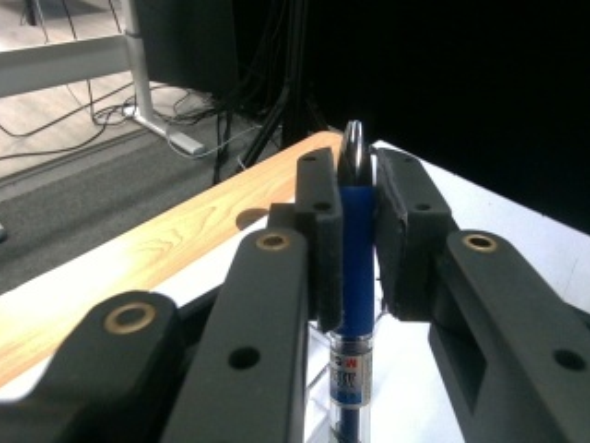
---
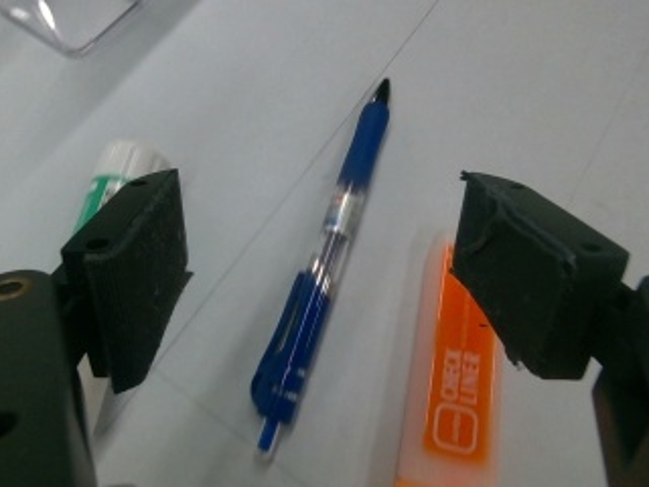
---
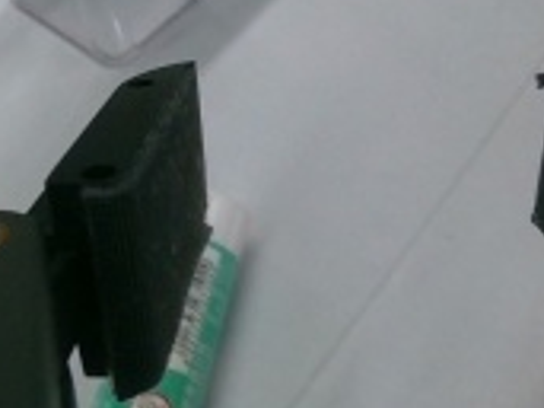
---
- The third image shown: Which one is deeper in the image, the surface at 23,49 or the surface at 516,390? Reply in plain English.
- Between the surface at 516,390 and the surface at 23,49, the greater distance from the camera belongs to the surface at 23,49.
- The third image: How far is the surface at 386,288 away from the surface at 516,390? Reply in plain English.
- Going straight from the surface at 386,288 to the surface at 516,390 covers 4.5 centimetres.
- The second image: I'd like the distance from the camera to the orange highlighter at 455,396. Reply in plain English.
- The depth of the orange highlighter at 455,396 is 13.1 centimetres.
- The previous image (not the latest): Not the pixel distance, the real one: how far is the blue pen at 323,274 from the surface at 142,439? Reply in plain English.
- Taking depth into account, the blue pen at 323,274 and the surface at 142,439 are 7.9 centimetres apart.
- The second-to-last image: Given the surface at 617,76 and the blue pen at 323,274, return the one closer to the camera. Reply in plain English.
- Out of the surface at 617,76 and the blue pen at 323,274, closest to the camera is the blue pen at 323,274.
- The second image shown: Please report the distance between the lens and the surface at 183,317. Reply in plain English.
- The surface at 183,317 appears at a camera distance of 15.2 centimetres.
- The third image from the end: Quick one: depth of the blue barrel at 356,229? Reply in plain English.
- The distance from the camera to the blue barrel at 356,229 comes out to 10.4 centimetres.
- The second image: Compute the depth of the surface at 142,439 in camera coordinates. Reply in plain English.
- The surface at 142,439 has a depth from the camera of 13.7 centimetres.
